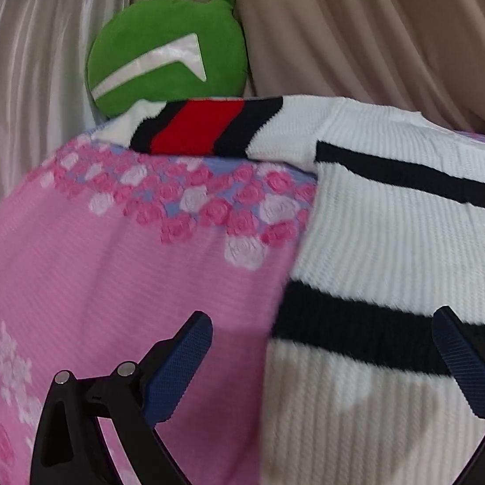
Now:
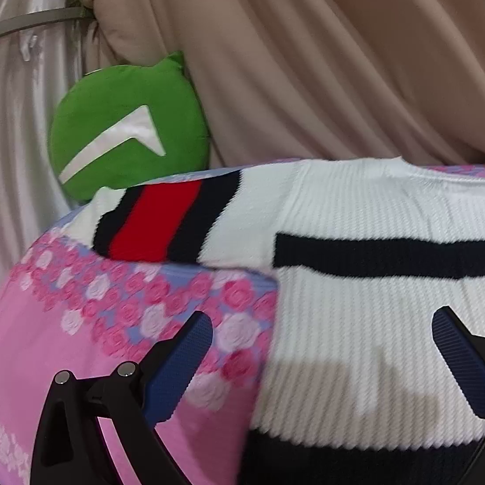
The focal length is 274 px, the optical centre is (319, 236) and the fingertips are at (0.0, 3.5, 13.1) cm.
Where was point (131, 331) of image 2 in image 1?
[169, 206]
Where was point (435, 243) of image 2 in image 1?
[446, 174]
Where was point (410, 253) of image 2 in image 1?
[426, 176]
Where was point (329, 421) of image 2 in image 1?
[362, 277]
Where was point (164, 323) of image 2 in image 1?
[205, 200]
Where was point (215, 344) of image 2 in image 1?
[256, 216]
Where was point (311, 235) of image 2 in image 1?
[346, 147]
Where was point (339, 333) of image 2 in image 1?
[369, 218]
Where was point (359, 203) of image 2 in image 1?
[386, 134]
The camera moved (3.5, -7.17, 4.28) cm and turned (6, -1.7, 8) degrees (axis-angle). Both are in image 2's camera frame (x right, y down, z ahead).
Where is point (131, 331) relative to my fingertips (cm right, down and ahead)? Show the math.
In image 1: (169, 206)
Lens distortion: too large to triangulate
Estimated depth ≈ 19.5 cm
Right of the camera ≈ -17.0 cm
Down from the camera ≈ 8.7 cm
Offset = (right, down, depth) − fingertips = (-17.0, 8.7, 19.5) − (0.0, 3.5, 13.1) = (-17.0, 5.2, 6.4) cm
If I closed now, would that point be between the fingertips? no
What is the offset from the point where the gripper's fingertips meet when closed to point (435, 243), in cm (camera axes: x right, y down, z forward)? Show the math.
In image 1: (446, 174)
Lens distortion: too large to triangulate
Estimated depth ≈ 25.9 cm
Right of the camera ≈ 11.7 cm
Down from the camera ≈ 0.7 cm
Offset = (right, down, depth) − fingertips = (11.7, 0.7, 25.9) − (0.0, 3.5, 13.1) = (11.7, -2.8, 12.8) cm
If I closed now, would that point be between the fingertips? no
